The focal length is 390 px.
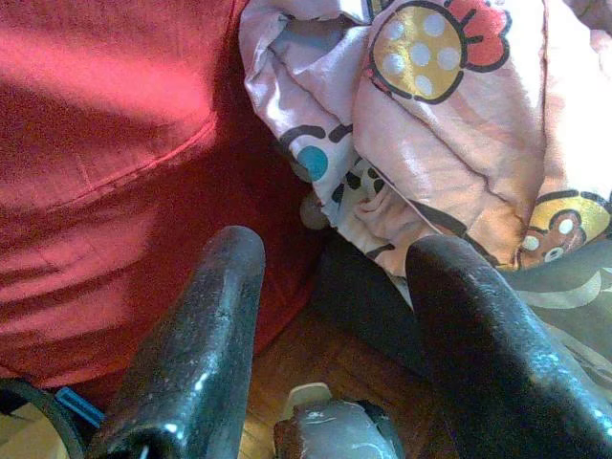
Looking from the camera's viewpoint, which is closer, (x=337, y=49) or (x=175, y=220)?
(x=337, y=49)

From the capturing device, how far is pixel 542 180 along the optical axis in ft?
0.76

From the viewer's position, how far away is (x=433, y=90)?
25.0 cm

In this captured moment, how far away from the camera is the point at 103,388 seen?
394 mm

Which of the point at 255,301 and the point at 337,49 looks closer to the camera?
the point at 255,301

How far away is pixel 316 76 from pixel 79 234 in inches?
7.84

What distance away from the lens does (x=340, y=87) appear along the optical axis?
0.917ft

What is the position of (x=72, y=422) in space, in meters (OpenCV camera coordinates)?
(-0.221, 0.185, 0.363)

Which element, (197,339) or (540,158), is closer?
(197,339)

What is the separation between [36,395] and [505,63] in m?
0.46

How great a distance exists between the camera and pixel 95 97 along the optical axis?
187 millimetres

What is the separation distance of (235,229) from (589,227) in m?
0.22

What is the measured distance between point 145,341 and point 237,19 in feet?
0.92

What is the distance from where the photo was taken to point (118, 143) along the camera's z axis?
0.22m

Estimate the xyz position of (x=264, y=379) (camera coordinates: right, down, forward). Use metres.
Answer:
(-0.065, 0.244, 0.619)

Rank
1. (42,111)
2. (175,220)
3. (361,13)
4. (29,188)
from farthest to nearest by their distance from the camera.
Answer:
(175,220) → (361,13) → (29,188) → (42,111)

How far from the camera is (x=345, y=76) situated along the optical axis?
278 mm

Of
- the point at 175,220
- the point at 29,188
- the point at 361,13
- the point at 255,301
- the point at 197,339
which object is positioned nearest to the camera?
the point at 197,339

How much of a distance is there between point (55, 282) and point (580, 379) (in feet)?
0.98

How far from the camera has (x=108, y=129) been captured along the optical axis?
0.21 metres

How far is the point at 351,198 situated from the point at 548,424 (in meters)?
0.28

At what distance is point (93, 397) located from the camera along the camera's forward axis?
391 millimetres

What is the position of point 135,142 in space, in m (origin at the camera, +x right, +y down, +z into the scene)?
(-0.103, -0.052, 0.232)
